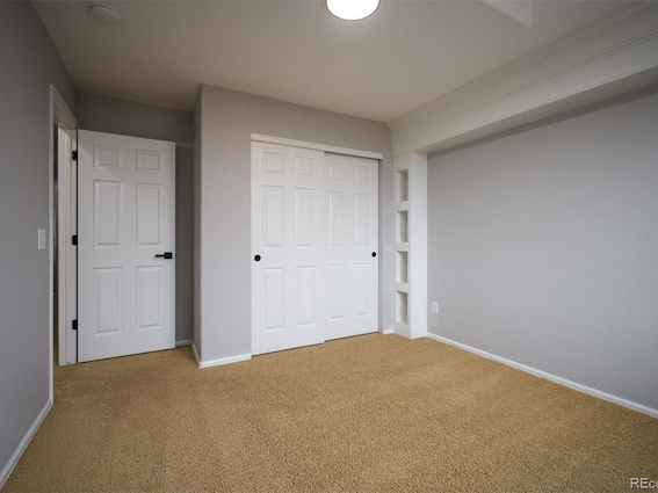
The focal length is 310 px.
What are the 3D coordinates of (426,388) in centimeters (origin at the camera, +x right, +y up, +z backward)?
(72, -104, -229)

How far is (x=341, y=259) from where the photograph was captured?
138 inches

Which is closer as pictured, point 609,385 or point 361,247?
point 609,385

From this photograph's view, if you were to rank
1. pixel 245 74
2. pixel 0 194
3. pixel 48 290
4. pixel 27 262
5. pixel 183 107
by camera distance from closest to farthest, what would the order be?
pixel 0 194 → pixel 27 262 → pixel 48 290 → pixel 245 74 → pixel 183 107

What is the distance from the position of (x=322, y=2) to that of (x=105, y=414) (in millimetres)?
2776

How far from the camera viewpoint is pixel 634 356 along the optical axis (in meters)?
1.98

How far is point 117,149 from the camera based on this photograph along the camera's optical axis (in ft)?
9.54

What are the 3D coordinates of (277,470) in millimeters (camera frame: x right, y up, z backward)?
(-238, -1053, -1478)

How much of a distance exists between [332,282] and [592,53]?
8.97 feet

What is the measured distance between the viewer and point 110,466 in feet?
4.94

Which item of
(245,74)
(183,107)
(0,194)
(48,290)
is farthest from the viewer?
(183,107)

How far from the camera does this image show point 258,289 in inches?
118

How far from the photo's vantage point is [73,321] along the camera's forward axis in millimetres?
2776

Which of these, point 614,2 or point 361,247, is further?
point 361,247

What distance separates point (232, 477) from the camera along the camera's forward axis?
1437 mm

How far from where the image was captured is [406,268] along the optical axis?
3.71 meters

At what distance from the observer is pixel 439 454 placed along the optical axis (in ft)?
5.16

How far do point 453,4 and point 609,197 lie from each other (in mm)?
1631

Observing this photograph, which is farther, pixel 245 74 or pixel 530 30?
pixel 245 74

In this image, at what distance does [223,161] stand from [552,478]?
297 cm

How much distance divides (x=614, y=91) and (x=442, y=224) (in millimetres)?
1685

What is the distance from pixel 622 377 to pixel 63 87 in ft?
14.6

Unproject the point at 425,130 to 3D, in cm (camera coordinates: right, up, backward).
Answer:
(99, 118, -319)
